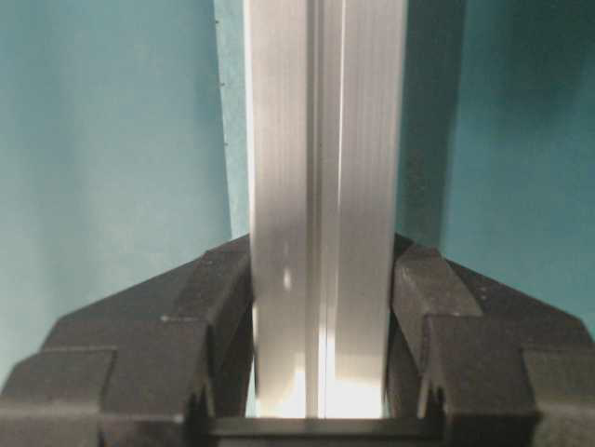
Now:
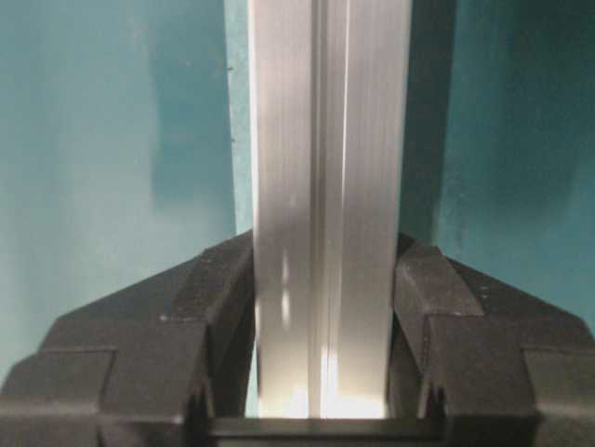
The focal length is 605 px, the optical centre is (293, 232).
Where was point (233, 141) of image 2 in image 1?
[226, 144]
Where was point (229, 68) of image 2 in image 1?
[221, 83]
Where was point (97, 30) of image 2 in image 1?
[105, 54]
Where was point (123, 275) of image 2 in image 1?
[134, 264]
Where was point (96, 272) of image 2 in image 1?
[111, 262]
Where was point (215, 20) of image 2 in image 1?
[206, 42]
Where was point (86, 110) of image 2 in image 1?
[98, 123]
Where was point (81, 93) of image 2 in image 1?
[93, 109]
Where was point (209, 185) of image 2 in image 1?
[206, 184]
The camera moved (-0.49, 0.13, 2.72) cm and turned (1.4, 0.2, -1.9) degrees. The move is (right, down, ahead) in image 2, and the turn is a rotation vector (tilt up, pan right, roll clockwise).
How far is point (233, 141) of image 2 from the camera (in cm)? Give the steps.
In image 1: (226, 144)
Lens distortion: small
Without the rotation = (226, 144) rotated by (-1.4, -0.2, 1.9) degrees = (227, 157)
Shift in y = 157 - 141 = 16 px
Pixels from centre = 157 - 232 = -75 px
Depth = (focal length * move down - pixels from centre * move ahead) / shift = (605 * 0.13 - (-75) * 2.72) / 16 = (78.65 - (-204)) / 16 = 282.65 / 16 = 17.7 cm
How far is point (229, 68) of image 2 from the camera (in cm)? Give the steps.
In image 1: (221, 83)
Lens distortion: small
Without the rotation = (221, 83) rotated by (-1.4, -0.2, 1.9) degrees = (224, 96)
Shift in y = 96 - 68 = 28 px
Pixels from centre = 96 - 232 = -136 px
Depth = (focal length * move down - pixels from centre * move ahead) / shift = (605 * 0.13 - (-136) * 2.72) / 28 = (78.65 - (-369.92)) / 28 = 448.57 / 28 = 16.0 cm
